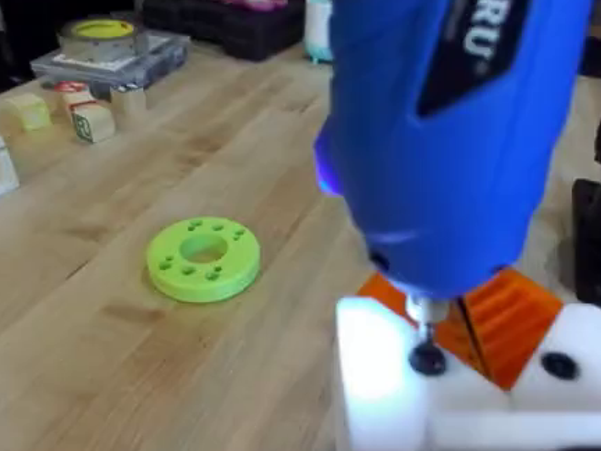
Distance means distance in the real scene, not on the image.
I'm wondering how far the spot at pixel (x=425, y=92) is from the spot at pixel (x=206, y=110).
~24.0 in.
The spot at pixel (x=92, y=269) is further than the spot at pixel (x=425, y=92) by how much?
~13.1 in.
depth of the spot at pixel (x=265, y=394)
~12.7 in.
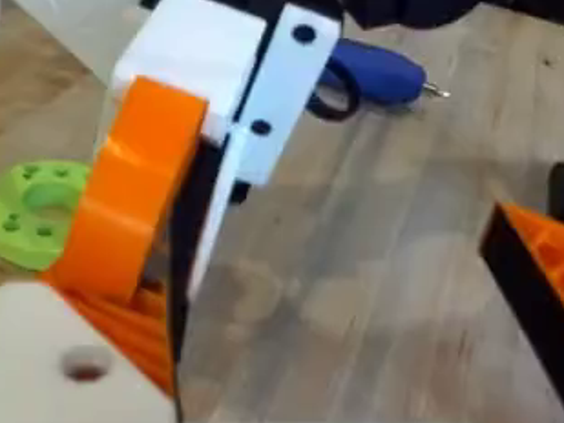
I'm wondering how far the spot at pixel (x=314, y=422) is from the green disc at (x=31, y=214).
~8.0 in.
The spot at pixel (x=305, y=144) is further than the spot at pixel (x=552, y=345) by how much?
~15.3 in.
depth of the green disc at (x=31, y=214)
~15.4 in.
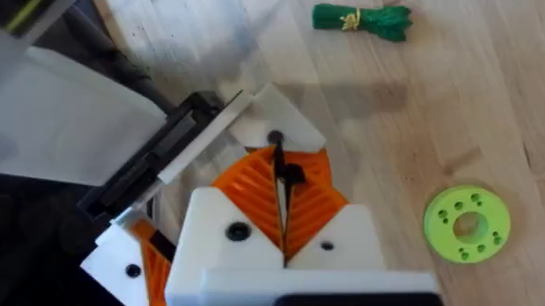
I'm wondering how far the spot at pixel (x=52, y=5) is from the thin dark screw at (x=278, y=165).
~4.7 in.
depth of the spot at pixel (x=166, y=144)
~7.6 in.
